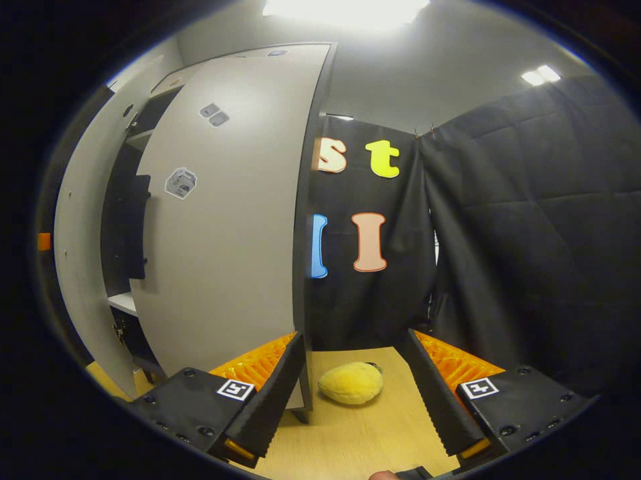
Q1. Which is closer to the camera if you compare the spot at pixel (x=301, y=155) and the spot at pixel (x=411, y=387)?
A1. the spot at pixel (x=301, y=155)

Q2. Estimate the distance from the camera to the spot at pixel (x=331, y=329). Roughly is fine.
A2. approx. 952mm

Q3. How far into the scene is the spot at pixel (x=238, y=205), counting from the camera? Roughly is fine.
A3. approx. 257mm

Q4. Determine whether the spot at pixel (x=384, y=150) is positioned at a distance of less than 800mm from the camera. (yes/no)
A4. no

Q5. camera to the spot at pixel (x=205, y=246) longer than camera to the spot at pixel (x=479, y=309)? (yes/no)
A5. no

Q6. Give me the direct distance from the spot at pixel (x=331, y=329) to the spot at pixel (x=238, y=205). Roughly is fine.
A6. approx. 890mm

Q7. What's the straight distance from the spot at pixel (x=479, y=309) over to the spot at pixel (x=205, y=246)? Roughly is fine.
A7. approx. 942mm

